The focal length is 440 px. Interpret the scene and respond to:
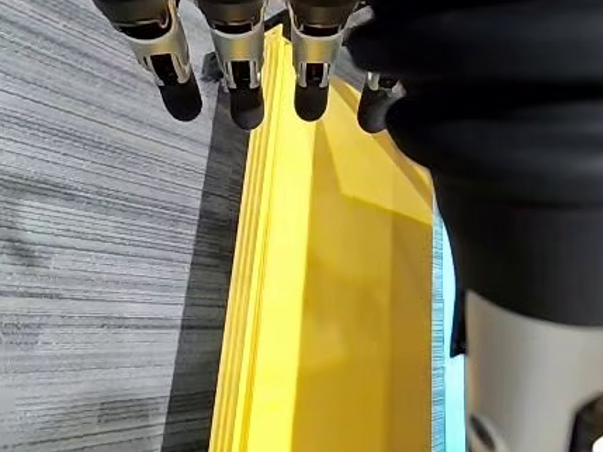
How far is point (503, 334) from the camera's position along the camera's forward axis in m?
0.067

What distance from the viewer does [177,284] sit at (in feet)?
2.216

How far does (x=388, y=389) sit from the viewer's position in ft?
2.317

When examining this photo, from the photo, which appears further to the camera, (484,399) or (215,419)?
(215,419)

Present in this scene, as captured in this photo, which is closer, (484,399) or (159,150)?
(484,399)

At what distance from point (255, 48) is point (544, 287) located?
117 mm

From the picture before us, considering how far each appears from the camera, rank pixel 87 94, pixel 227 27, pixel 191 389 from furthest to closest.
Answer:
1. pixel 191 389
2. pixel 87 94
3. pixel 227 27

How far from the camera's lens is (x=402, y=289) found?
77.6 cm

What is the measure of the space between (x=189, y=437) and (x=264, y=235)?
0.340 meters

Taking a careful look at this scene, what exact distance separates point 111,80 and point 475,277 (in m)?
0.684

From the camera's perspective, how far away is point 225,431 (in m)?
0.500

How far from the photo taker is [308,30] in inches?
5.25

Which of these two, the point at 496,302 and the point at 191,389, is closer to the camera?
the point at 496,302

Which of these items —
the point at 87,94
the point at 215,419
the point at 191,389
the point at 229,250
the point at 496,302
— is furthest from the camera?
the point at 229,250

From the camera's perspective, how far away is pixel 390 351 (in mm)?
723

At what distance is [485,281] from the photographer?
0.066 meters

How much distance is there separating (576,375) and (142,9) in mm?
111

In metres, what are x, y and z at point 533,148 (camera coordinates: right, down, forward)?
(0.027, -0.009, 0.053)

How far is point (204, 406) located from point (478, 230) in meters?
0.703

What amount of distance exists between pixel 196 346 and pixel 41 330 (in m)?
0.230

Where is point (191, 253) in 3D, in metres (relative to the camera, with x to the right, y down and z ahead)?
(-0.178, 0.044, 0.703)

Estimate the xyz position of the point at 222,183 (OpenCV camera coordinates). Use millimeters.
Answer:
(-140, -77, 771)

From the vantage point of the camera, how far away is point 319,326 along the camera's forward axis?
604 mm
